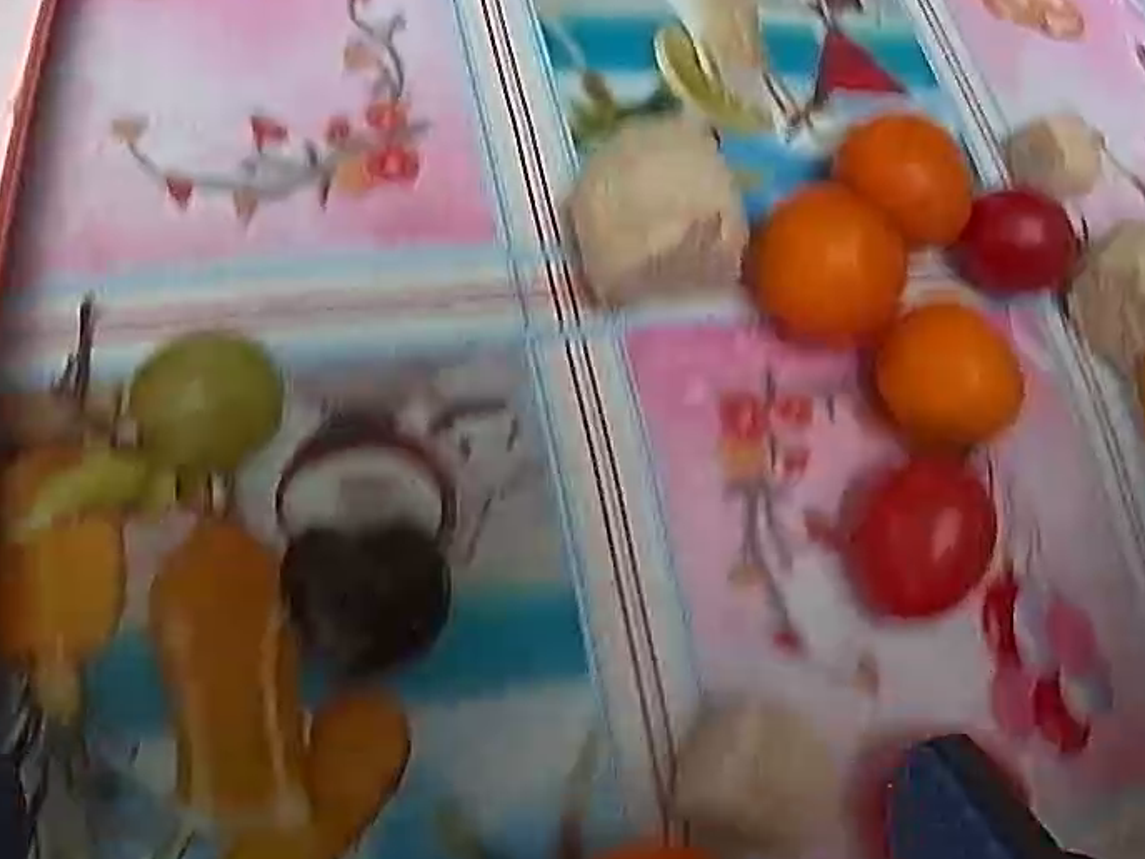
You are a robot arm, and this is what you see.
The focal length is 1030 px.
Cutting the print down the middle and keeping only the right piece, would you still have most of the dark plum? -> no
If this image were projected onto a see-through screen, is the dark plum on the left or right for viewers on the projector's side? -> left
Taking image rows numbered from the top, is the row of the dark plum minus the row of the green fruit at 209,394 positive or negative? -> positive
